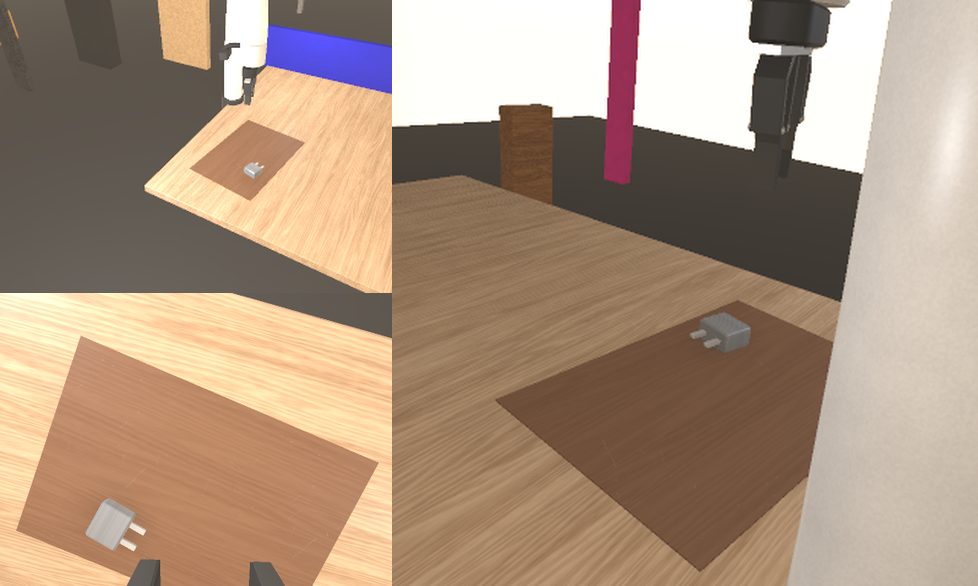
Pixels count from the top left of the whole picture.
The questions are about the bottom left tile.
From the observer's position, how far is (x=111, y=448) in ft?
1.124

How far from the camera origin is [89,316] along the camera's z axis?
1.106ft

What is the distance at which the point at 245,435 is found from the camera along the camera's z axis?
0.339 metres

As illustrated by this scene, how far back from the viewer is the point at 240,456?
340 millimetres

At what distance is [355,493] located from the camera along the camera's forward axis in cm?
34.0

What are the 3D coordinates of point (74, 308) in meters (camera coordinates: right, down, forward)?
(-0.127, -0.136, 0.337)

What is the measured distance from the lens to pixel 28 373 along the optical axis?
0.341 m

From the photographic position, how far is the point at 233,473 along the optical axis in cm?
34.1

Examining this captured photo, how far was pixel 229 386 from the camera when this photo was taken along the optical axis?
33.8cm

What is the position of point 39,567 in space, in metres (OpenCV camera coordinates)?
(-0.190, 0.156, 0.353)

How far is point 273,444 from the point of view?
33.9cm

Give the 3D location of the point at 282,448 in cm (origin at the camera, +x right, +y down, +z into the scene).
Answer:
(9.5, 1.2, 33.9)
